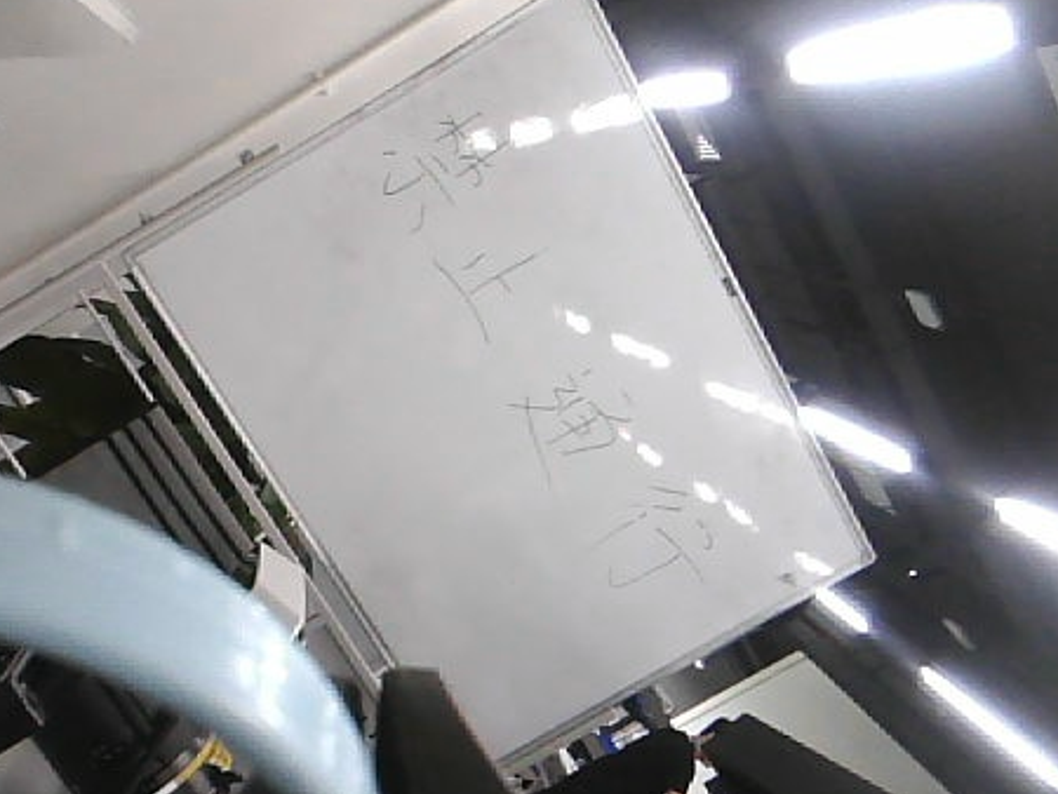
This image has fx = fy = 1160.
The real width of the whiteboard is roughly 87.0 cm.
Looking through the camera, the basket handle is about 7.0 cm away.
